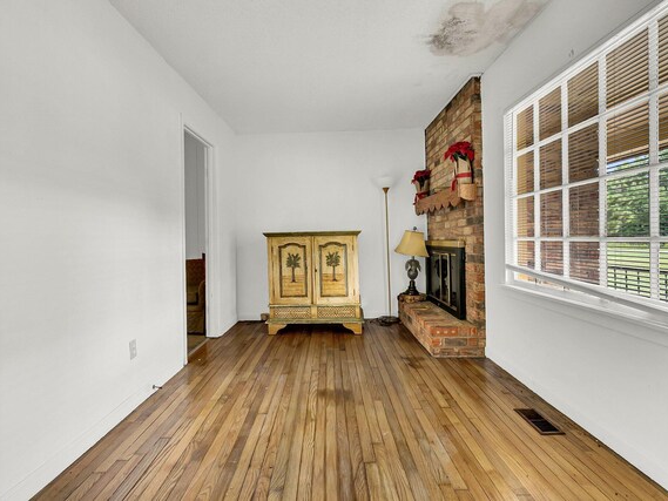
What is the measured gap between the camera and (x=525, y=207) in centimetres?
252

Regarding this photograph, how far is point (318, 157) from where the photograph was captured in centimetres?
443

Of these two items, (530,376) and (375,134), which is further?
(375,134)

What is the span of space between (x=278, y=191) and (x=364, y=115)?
1.43m

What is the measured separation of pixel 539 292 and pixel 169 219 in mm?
2755

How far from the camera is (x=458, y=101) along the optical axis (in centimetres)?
335

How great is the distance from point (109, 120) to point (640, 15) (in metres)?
2.72

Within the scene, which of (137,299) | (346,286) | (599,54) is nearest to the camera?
(599,54)

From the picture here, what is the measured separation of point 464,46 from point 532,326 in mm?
2077

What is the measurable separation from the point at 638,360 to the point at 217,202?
3.61m

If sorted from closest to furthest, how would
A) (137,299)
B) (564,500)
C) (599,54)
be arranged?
(564,500) → (599,54) → (137,299)

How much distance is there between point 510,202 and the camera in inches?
104

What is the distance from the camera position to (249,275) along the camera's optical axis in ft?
14.5

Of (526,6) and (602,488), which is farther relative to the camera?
(526,6)

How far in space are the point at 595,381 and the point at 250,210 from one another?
3.81 m

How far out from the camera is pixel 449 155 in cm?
323

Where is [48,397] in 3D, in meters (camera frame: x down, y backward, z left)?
(0.66, -1.51, 1.29)

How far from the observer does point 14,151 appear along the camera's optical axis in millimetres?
1361

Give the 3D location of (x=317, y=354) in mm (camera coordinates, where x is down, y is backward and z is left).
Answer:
(962, -3128, 155)

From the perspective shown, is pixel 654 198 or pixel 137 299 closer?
pixel 654 198

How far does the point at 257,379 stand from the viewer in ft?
8.47

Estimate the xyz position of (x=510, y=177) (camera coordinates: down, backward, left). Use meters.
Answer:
(-0.56, -2.64, -1.35)

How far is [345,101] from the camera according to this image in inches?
137
